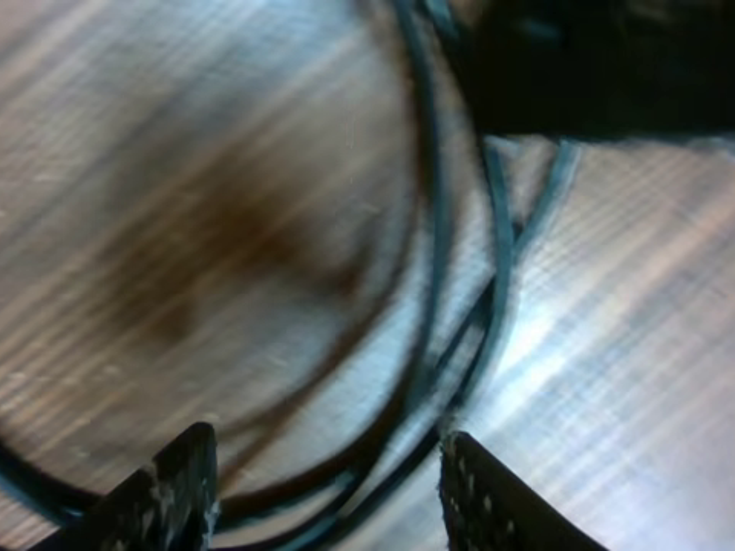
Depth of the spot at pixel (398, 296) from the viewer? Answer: Somewhere near 120 mm.
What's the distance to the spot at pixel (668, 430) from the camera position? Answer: Approximately 147 mm.
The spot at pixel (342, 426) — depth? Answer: Depth: 129 mm.
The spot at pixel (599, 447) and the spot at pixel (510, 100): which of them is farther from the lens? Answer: The spot at pixel (599, 447) is further.
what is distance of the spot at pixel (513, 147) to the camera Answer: 113 mm.
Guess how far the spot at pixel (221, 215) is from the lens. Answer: 107 mm or so.
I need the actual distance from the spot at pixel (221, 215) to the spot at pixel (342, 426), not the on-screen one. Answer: Estimated: 62 mm.
